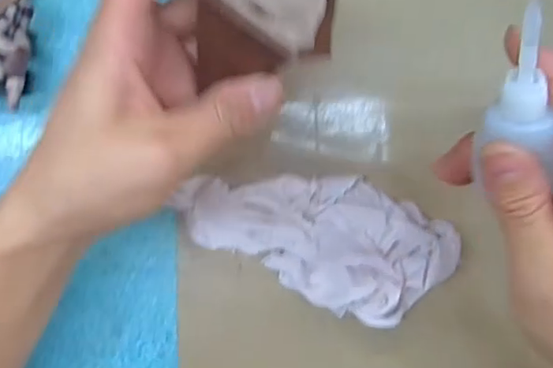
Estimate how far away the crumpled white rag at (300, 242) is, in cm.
30.9
